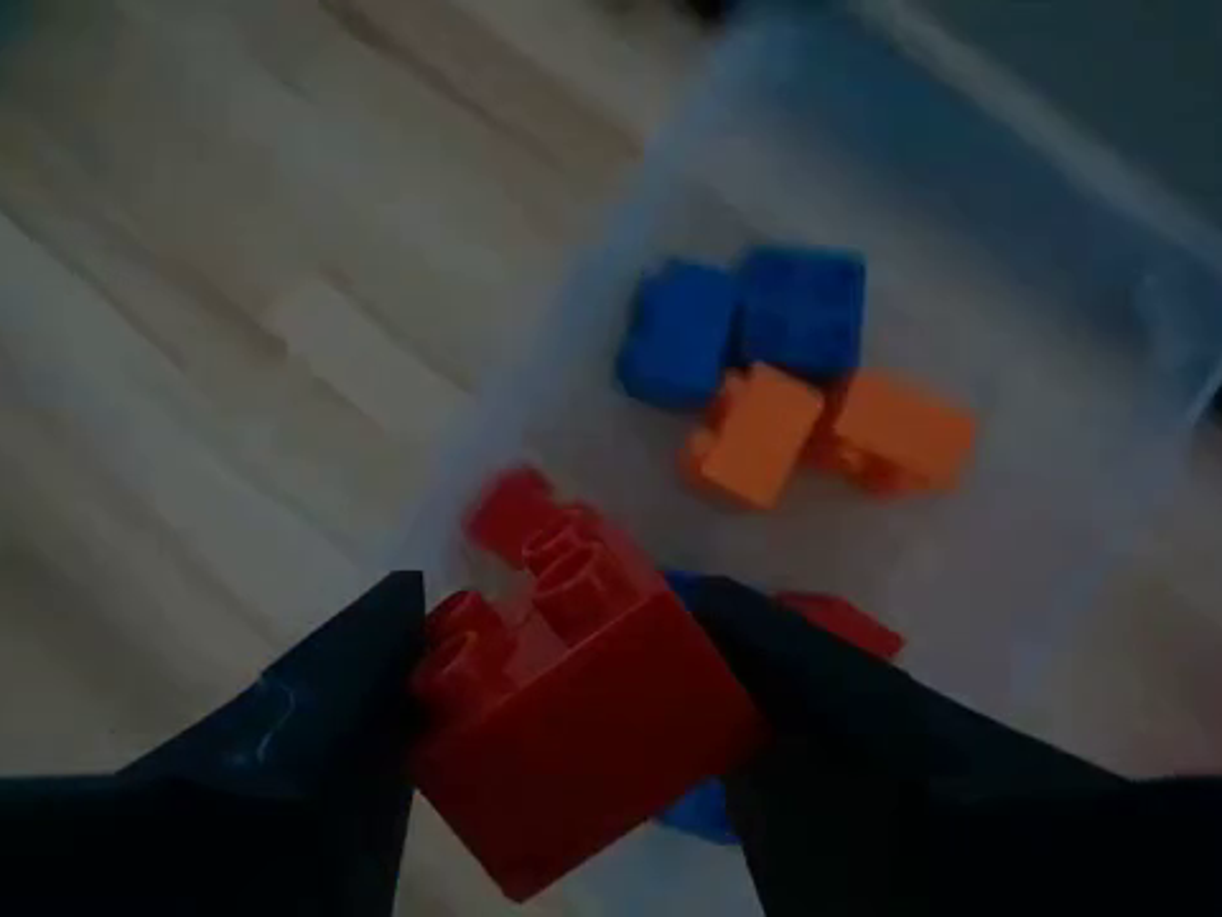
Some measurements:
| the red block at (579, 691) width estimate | 3.0 cm |
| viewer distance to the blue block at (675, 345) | 20.7 cm |
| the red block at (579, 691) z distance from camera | 7.8 cm |
